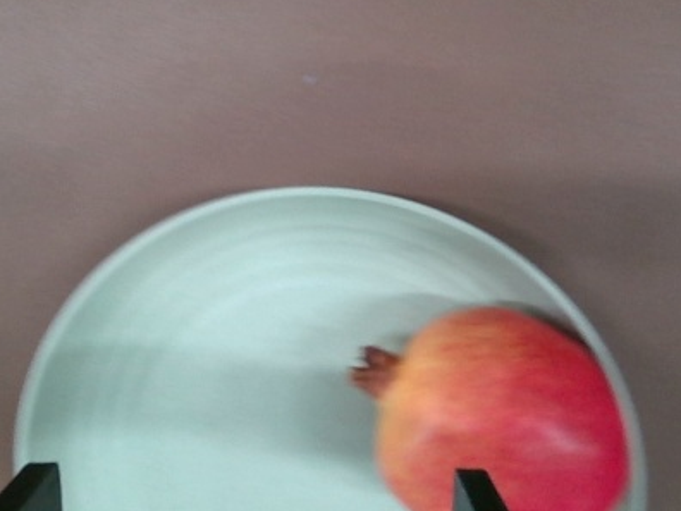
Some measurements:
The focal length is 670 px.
Along the camera's viewing axis, point column 380, row 339 is 24.3cm out.
Point column 272, row 164 is at a depth of 24.2cm.
The distance from the camera to point column 592, row 145 is 23.6cm.
Point column 417, row 234 is at a depth of 22.9cm.
The distance from the camera to point column 257, row 55 is 23.7cm.
